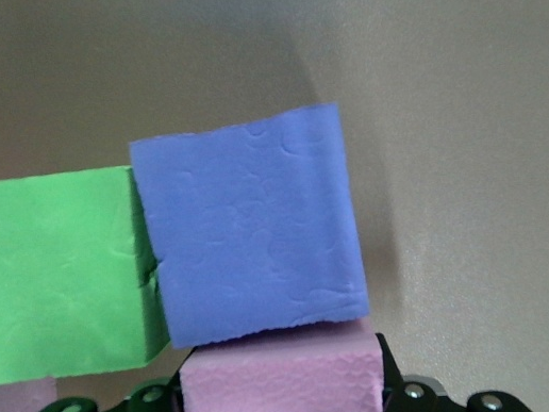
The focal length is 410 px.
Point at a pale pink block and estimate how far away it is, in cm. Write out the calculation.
Position in the image: (295, 390)
Edges: (185, 400), (382, 384)
Size in the image = sqrt((382 - 185)^2 + (400 - 384)^2) = 198 px
Actual size ≈ 5.5 cm
Distance = focal length * actual size / size in the image = 410 * 5.5 / 198 = 11.4 cm
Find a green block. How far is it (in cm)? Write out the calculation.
Position in the image: (70, 307)
Edges: (51, 174), (74, 374)
Size in the image = sqrt((74 - 51)^2 + (374 - 174)^2) = 201 px
Actual size ≈ 5.4 cm
Distance = focal length * actual size / size in the image = 410 * 5.4 / 201 = 11.0 cm
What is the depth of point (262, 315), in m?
0.115
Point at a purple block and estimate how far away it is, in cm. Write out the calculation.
Position in the image: (248, 209)
Edges: (233, 126), (267, 328)
Size in the image = sqrt((267 - 233)^2 + (328 - 126)^2) = 205 px
Actual size ≈ 5.7 cm
Distance = focal length * actual size / size in the image = 410 * 5.7 / 205 = 11.4 cm
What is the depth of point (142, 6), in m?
0.173
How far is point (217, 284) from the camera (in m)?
0.115
